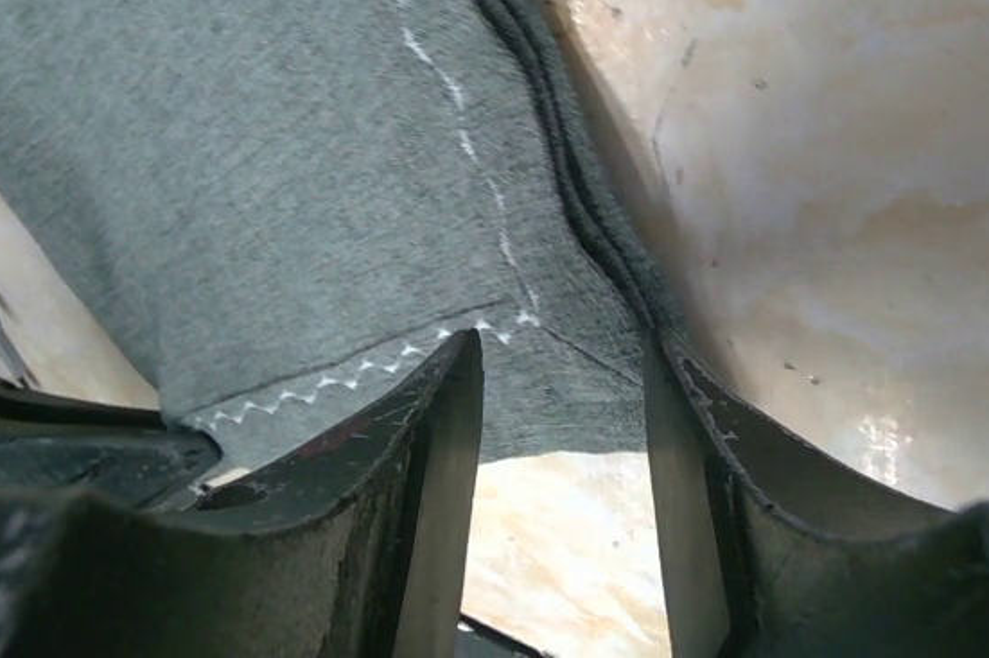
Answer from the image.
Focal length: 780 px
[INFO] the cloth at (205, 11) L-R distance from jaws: Left by 9.1cm.
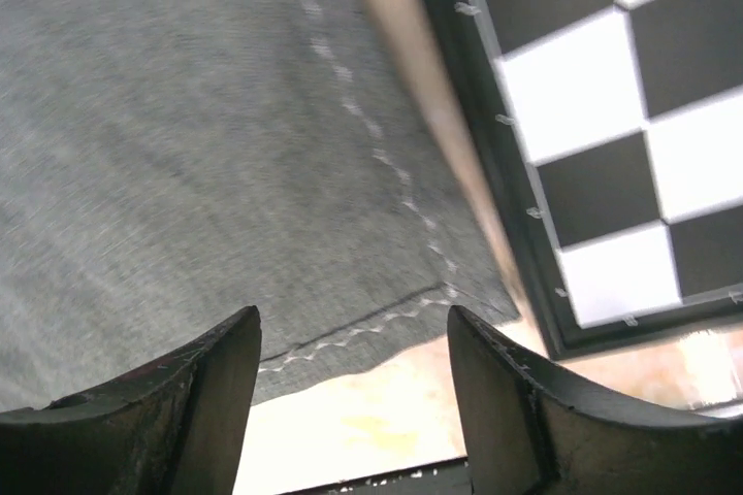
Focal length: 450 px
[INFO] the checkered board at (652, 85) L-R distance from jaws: Right by 9.0cm.
